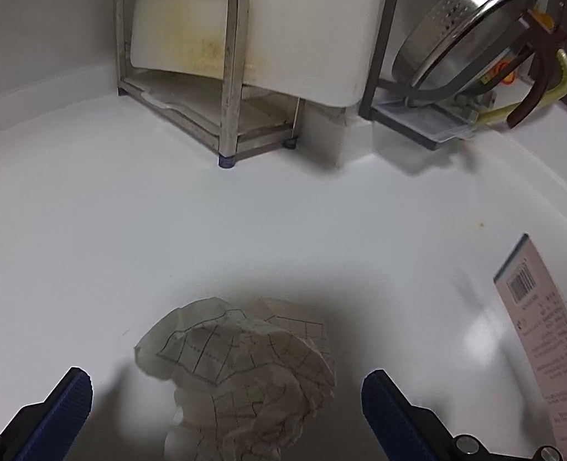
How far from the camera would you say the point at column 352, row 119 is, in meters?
I'd say 0.279m.
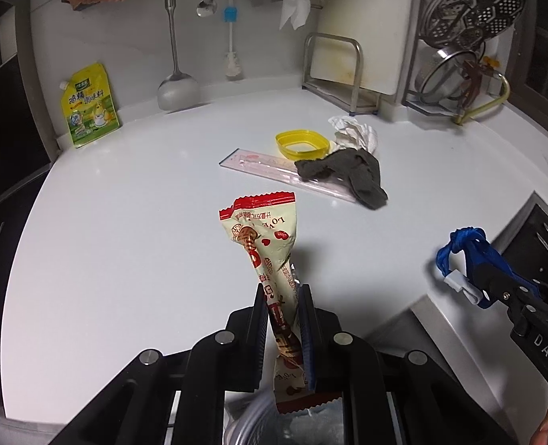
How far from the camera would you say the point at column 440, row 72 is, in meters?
I'd say 0.328m.
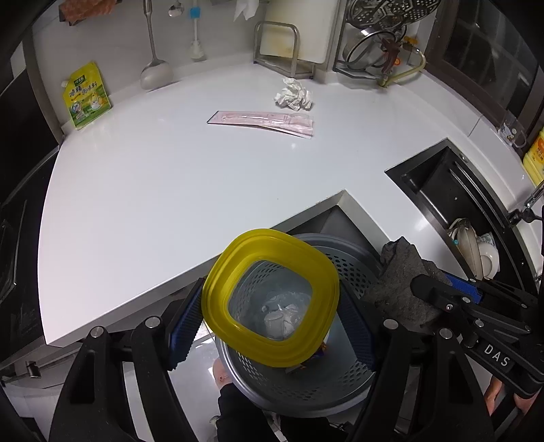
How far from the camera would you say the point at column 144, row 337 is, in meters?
I'd say 0.061m.
